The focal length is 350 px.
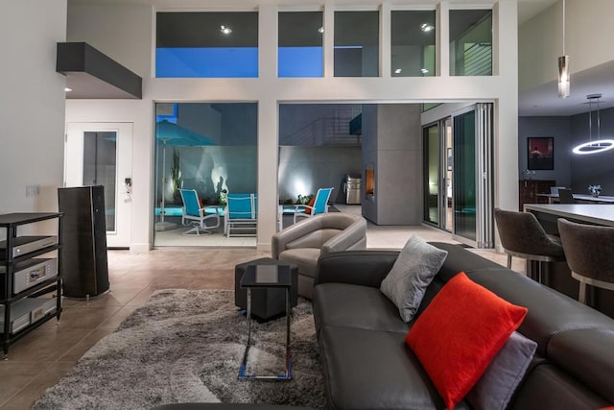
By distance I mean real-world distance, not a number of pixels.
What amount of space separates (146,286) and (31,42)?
9.40ft

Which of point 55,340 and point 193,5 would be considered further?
point 193,5

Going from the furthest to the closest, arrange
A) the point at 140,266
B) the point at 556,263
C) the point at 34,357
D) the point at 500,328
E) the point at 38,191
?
the point at 140,266, the point at 38,191, the point at 556,263, the point at 34,357, the point at 500,328

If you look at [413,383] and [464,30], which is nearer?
[413,383]

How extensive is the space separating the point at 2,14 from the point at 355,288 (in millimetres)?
4058

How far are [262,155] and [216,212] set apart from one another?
160 cm

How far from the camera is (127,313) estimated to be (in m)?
3.15

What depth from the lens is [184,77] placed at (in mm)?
5875

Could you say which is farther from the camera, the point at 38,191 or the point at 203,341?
the point at 38,191

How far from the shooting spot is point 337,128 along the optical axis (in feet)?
40.5

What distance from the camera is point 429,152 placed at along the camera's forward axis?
8.74 m

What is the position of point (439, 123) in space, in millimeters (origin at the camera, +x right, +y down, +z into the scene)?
(2995, -1838, 7918)

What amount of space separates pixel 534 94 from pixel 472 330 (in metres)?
7.48

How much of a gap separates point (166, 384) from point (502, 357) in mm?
1729

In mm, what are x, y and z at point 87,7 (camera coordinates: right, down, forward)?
(-3632, -3274, 5820)

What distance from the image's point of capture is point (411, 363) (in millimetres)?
1418

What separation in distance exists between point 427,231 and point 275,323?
19.3 feet

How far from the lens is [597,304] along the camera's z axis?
2.46 meters

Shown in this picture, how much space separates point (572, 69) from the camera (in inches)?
223

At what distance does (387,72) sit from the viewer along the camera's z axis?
584 centimetres

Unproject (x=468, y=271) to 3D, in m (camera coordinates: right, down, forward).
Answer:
(0.88, 0.36, 1.90)

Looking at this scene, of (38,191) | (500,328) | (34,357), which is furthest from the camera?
(38,191)

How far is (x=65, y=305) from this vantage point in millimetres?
3367
